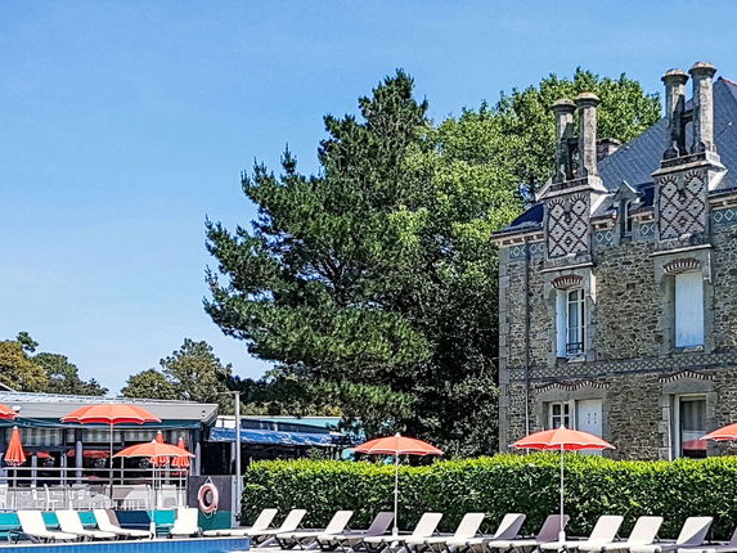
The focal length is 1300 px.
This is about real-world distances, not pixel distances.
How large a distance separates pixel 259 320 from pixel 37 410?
6.35 metres

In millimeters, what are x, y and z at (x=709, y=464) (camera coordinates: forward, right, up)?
(22958, 6040, -3340)

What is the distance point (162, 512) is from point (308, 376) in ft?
24.8

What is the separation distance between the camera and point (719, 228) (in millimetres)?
28098

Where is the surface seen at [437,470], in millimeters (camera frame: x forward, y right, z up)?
(27226, 1454, -4051)

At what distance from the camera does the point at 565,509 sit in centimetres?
2477

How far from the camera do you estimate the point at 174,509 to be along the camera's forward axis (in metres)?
30.7

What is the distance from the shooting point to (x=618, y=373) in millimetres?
29949

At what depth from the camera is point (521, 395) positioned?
32.0 meters

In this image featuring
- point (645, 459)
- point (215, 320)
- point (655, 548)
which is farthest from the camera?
point (215, 320)

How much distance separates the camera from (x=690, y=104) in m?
31.6

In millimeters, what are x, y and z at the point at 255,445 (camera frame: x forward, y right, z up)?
(48692, -4222, -6312)

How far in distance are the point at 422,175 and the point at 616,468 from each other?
61.9ft

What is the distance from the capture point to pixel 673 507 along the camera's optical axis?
23.2 metres

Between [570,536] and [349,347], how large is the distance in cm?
1191

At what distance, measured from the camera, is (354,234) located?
37.1 meters

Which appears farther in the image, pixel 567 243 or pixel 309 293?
pixel 309 293

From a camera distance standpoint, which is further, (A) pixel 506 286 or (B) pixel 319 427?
(B) pixel 319 427

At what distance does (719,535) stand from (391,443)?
7.08 metres

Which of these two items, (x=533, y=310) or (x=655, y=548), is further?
(x=533, y=310)

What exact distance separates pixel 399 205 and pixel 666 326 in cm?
1317

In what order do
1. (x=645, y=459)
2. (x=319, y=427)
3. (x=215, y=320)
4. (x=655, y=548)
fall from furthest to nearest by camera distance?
(x=319, y=427), (x=215, y=320), (x=645, y=459), (x=655, y=548)

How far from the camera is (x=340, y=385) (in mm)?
35774
